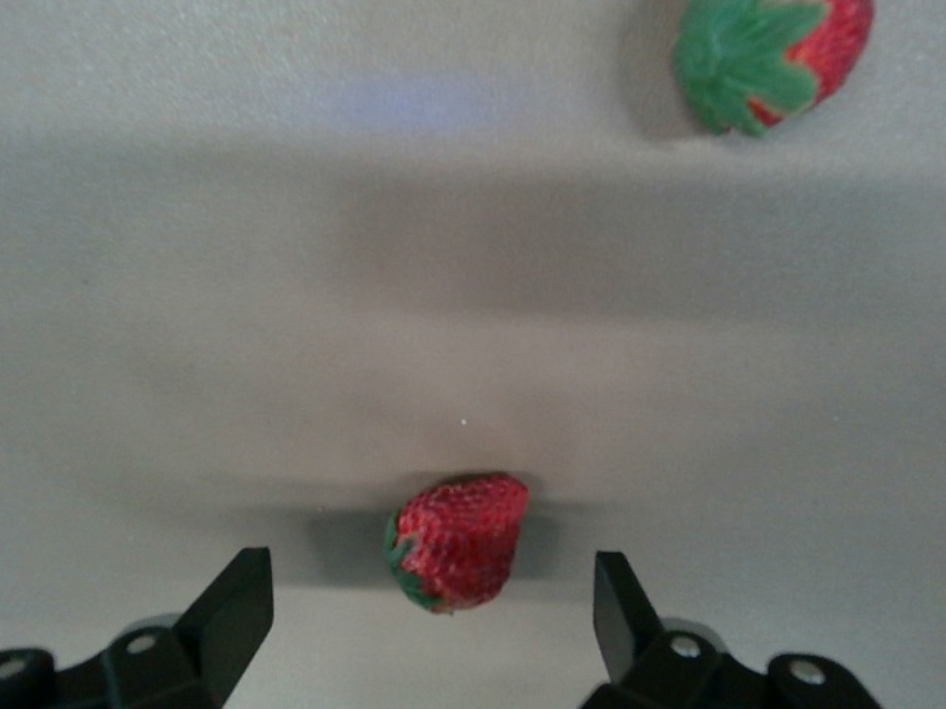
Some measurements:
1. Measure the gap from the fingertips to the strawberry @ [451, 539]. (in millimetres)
29 mm
